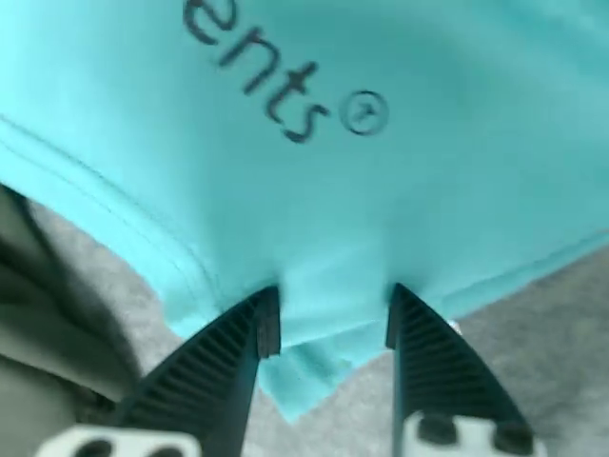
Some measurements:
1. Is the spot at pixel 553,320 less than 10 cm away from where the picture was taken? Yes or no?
no
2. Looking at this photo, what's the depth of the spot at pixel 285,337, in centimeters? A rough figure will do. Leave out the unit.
13
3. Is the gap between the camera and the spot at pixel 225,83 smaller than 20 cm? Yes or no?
yes
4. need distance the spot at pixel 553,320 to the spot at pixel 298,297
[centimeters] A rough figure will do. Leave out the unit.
9
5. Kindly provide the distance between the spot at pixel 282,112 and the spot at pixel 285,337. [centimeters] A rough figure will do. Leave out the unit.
7
